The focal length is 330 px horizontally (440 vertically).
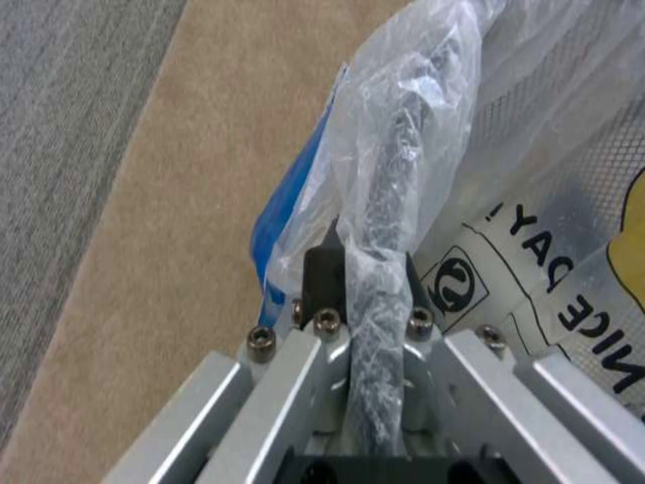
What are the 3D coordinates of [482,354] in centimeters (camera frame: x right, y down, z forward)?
(3.8, 2.0, 8.0)

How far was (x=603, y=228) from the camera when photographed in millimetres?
185

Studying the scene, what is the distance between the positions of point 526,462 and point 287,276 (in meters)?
0.111

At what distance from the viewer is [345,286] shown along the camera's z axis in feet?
0.371

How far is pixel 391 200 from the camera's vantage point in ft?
0.367

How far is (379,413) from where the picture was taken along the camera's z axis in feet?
0.310

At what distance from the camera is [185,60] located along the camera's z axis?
0.519m

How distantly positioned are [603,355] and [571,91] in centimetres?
11.8

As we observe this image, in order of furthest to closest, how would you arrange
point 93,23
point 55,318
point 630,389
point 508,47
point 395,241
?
point 93,23 > point 55,318 > point 630,389 > point 508,47 > point 395,241

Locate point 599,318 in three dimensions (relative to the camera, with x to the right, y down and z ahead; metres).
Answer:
(0.164, 0.033, 0.195)

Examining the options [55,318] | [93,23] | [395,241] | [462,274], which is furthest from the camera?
[93,23]

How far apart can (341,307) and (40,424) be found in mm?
403

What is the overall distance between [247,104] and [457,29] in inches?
16.98

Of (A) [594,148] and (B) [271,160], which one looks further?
(B) [271,160]

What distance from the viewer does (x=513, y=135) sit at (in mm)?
195

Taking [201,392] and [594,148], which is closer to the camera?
[201,392]

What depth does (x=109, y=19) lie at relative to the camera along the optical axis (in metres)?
0.544

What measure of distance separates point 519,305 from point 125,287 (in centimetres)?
41.2

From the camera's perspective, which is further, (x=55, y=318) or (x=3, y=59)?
(x=3, y=59)

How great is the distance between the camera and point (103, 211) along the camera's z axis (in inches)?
16.68

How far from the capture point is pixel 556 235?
205 millimetres

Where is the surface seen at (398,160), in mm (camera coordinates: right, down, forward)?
(25, -22, 113)

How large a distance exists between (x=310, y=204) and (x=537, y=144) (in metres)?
0.142
